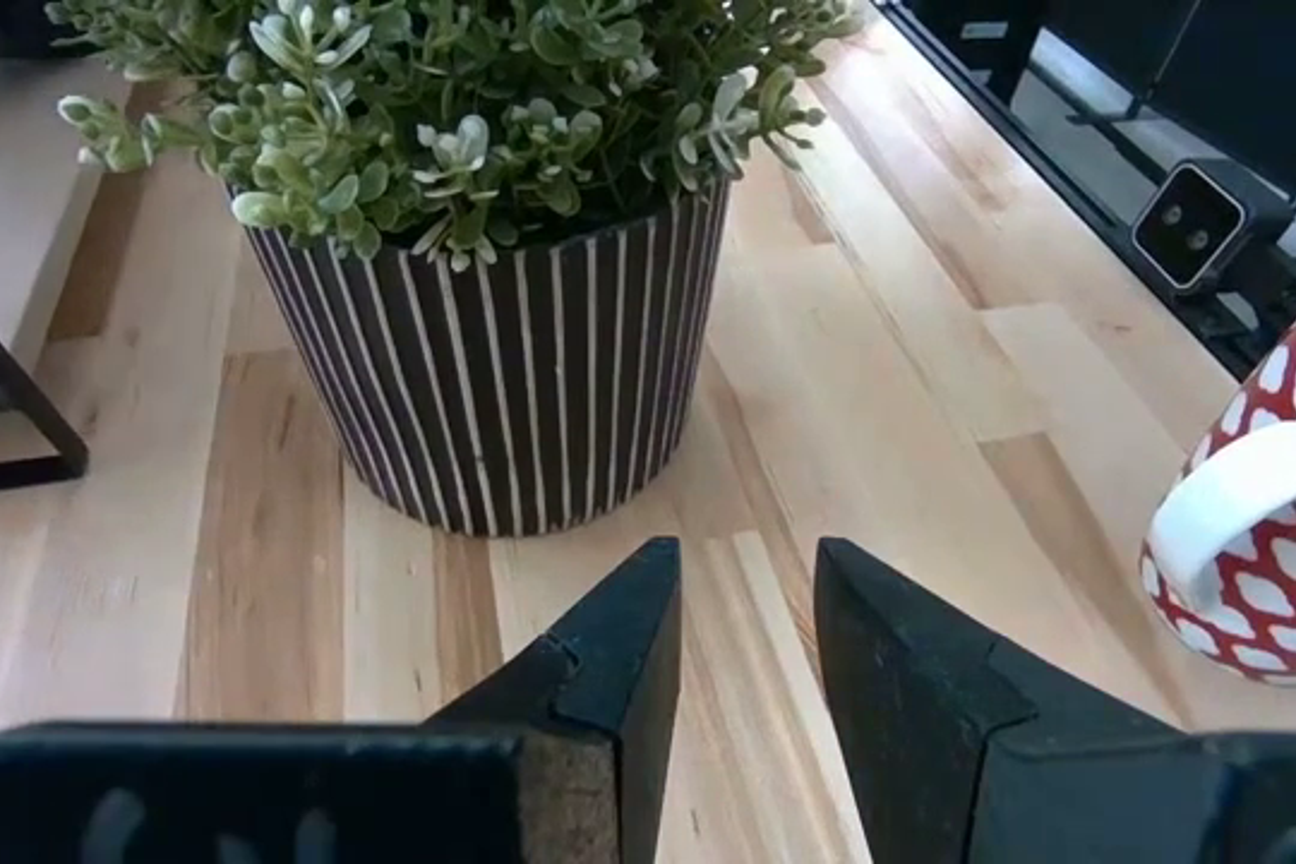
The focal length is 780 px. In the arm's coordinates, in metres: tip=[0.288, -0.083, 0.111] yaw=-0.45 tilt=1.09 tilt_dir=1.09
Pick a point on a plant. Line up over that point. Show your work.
Plant: pixel (471, 128)
Spot straight below the gripper: (698, 836)
Error right in the image ≈ -0.049 m
Error up in the image ≈ 0.070 m
Image right, in the arm's axes = (cos(yaw), sin(yaw)) = (cos(-0.45), sin(-0.45)) = (0.900, -0.435)
Image up, in the arm's axes = (-sin(yaw), cos(yaw)) = (0.435, 0.900)
Move = error right * image right + error up * image up = -0.049 * (0.900, -0.435) + 0.070 * (0.435, 0.900) = (-0.014, 0.084) m
Target = tip + move = (0.288, -0.083) + (-0.014, 0.084) = (0.274, 0.001) m
Length of the move = sqrt((-0.014)^2 + 0.084^2) = 0.085 m
Lined up before the move (within 0.02 m)? 0.085 >= 0.02, so no
